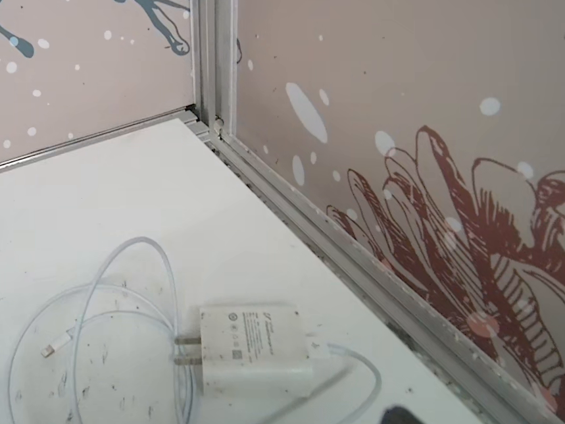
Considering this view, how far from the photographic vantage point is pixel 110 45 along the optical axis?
1.426 feet

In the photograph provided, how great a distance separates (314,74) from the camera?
40.0cm

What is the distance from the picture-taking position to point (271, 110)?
0.47 meters

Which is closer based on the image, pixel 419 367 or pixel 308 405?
pixel 308 405

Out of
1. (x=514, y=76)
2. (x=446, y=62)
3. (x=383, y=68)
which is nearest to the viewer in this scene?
(x=514, y=76)

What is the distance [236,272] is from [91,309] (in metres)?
0.11

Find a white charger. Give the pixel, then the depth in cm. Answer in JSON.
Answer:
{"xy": [254, 351], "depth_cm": 25.3}

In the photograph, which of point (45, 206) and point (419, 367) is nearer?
point (419, 367)

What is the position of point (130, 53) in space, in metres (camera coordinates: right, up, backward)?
(-0.165, 0.164, -0.453)

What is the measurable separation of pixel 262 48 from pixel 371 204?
177 mm

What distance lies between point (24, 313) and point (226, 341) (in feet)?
0.47

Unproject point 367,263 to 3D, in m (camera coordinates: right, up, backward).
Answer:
(0.065, -0.039, -0.417)

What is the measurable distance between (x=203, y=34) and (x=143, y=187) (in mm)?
193

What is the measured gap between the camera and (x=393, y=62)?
33.2 centimetres

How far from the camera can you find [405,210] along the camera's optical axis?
37.3 centimetres

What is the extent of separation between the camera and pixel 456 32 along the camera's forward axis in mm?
289

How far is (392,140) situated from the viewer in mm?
358

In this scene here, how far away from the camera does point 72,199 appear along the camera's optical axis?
0.36 m
